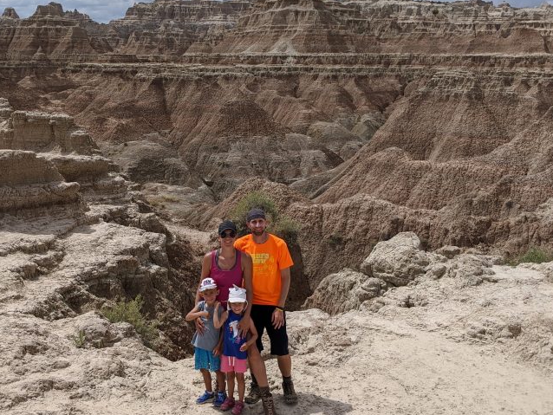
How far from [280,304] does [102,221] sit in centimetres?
1090

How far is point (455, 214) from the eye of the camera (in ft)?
77.3

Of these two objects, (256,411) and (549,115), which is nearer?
(256,411)

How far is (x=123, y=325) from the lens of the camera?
11.1m

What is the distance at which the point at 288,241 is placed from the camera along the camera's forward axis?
24.0m

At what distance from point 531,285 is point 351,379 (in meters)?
4.86

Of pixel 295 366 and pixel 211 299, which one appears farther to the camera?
pixel 295 366

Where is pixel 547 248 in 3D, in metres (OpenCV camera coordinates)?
(7.90, 1.16, 21.15)

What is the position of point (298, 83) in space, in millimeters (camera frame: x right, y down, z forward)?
(2459, -13862, 77803)

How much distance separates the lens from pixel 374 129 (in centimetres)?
6354

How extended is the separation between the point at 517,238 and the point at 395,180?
24.5ft

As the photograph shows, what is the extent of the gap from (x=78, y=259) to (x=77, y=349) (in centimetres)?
508

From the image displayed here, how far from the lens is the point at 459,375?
31.3 ft

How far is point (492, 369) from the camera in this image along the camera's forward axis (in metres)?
9.75

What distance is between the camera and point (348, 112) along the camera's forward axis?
69.1 m

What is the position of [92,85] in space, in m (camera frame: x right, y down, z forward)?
(-19.65, -13.02, 73.00)

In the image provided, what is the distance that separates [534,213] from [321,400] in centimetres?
1724

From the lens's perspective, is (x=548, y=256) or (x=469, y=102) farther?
(x=469, y=102)

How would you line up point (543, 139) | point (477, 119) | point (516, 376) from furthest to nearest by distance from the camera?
point (477, 119)
point (543, 139)
point (516, 376)

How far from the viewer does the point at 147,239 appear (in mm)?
17114

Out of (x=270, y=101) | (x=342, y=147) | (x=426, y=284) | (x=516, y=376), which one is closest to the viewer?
(x=516, y=376)

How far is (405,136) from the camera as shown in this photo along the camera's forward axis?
4531 centimetres

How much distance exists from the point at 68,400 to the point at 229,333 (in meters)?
2.28
